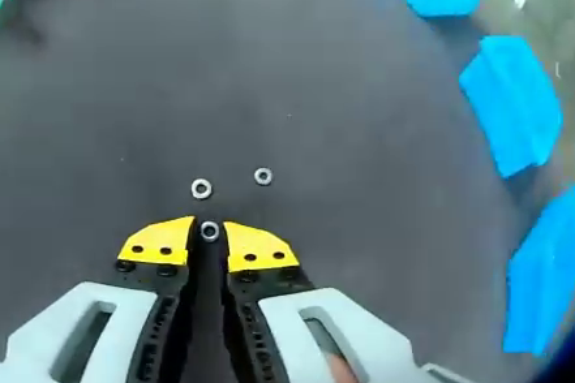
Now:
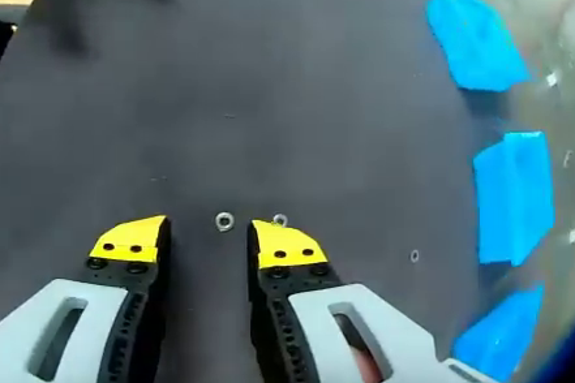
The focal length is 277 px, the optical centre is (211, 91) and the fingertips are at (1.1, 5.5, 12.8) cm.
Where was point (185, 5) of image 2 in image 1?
out of view
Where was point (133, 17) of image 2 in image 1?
[84, 14]
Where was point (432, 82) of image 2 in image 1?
[392, 17]
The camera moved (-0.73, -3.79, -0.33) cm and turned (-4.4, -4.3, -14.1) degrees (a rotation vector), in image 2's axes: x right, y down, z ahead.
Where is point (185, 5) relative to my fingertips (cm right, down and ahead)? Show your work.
Same point in image 1: out of view, so can't triangulate
Depth ≈ 20.2 cm
Right of the camera ≈ -1.9 cm
Down from the camera ≈ -6.5 cm
Offset = (right, down, depth) - fingertips = (-1.9, -6.5, 20.2) - (1.1, 5.5, 12.8) = (-3.0, -12.0, 7.4) cm
Between the fingers? no
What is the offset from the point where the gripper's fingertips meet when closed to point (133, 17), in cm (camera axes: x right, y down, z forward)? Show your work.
Same point in image 1: (84, 14)
Lens distortion: too large to triangulate
Depth ≈ 19.2 cm
Right of the camera ≈ -5.7 cm
Down from the camera ≈ -5.4 cm
Offset = (right, down, depth) - fingertips = (-5.7, -5.4, 19.2) - (1.1, 5.5, 12.8) = (-6.8, -10.9, 6.4) cm
Between the fingers? no
